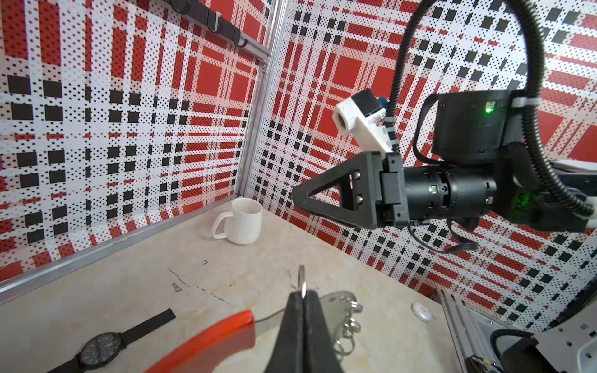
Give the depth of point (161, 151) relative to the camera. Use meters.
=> I'd say 0.498 m.
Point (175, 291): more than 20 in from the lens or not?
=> no
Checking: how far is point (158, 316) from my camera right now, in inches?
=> About 13.3 in.
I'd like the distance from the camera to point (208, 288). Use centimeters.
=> It's 40.8 cm away.
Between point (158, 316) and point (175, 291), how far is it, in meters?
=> roughly 0.049 m
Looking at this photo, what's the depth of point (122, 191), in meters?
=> That's 0.457 m.
